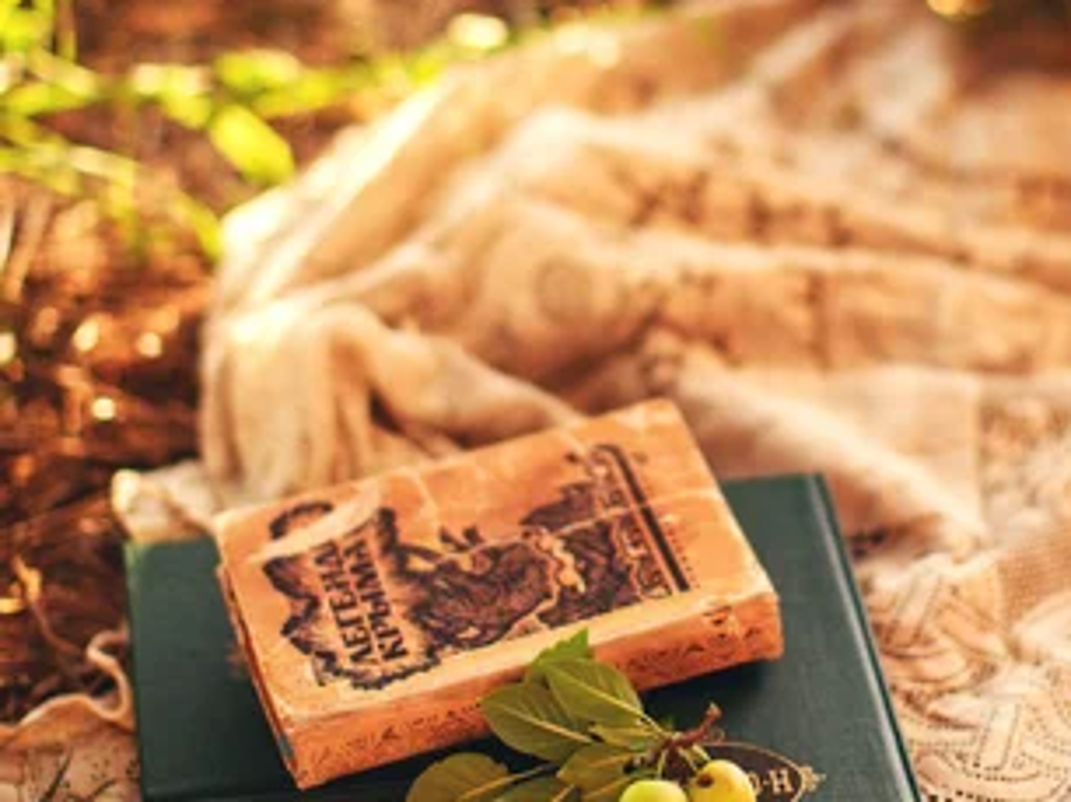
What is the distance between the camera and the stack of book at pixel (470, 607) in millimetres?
951 millimeters
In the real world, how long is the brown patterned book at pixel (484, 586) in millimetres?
172 millimeters
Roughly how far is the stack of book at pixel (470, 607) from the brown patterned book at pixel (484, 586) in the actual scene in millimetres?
11 millimeters
